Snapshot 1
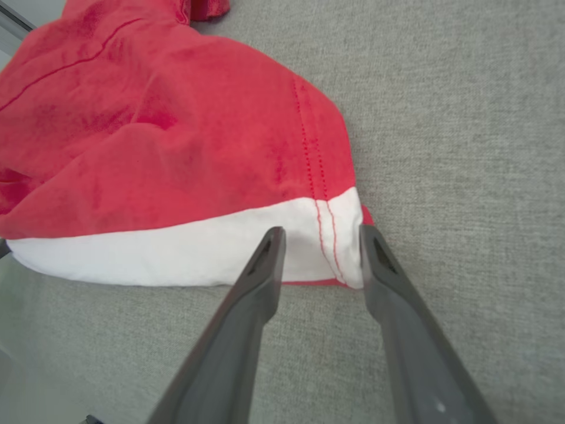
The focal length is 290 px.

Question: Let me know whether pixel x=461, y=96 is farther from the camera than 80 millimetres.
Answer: Yes

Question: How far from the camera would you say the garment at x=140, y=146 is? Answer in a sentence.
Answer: Along the camera's viewing axis, the garment at x=140, y=146 is 164 millimetres out.

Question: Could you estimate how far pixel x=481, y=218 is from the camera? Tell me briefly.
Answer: The picture puts pixel x=481, y=218 at a depth of 100 millimetres.

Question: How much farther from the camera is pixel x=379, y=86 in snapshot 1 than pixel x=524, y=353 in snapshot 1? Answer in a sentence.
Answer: Compared with pixel x=524, y=353 in snapshot 1, pixel x=379, y=86 in snapshot 1 is farther from the lens by 48 millimetres.

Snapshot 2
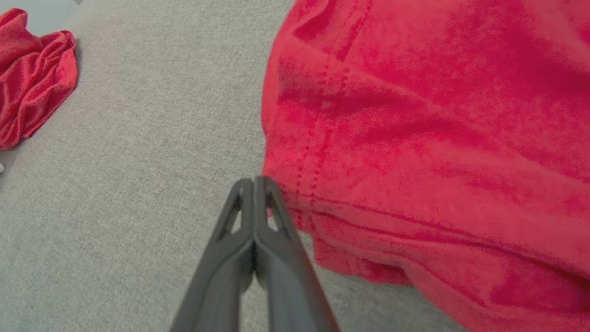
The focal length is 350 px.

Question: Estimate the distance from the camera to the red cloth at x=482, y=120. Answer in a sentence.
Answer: The distance between the lens and the red cloth at x=482, y=120 is 95 millimetres.

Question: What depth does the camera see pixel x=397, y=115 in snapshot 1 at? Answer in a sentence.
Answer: The camera sees pixel x=397, y=115 in snapshot 1 at a depth of 126 millimetres.

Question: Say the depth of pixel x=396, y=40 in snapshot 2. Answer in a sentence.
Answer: The distance from the camera to pixel x=396, y=40 in snapshot 2 is 105 millimetres.

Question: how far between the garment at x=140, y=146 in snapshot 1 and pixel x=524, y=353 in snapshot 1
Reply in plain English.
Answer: Straight-line distance, the garment at x=140, y=146 in snapshot 1 to pixel x=524, y=353 in snapshot 1: 192 millimetres.

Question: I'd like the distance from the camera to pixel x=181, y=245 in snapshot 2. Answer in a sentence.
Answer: The distance between the lens and pixel x=181, y=245 in snapshot 2 is 173 millimetres.

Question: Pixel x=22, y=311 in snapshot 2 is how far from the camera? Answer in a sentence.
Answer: The distance between the lens and pixel x=22, y=311 in snapshot 2 is 212 millimetres.

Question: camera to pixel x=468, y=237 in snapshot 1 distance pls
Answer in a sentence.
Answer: The distance from the camera to pixel x=468, y=237 in snapshot 1 is 101 millimetres.

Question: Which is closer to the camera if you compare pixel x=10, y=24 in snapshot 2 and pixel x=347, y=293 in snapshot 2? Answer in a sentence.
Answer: Out of pixel x=10, y=24 in snapshot 2 and pixel x=347, y=293 in snapshot 2, closest to the camera is pixel x=347, y=293 in snapshot 2.

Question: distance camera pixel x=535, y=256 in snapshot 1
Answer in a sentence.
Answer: The distance between the lens and pixel x=535, y=256 in snapshot 1 is 90 millimetres.

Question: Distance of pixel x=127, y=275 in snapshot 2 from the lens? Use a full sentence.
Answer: The distance from the camera to pixel x=127, y=275 in snapshot 2 comes out to 180 millimetres.

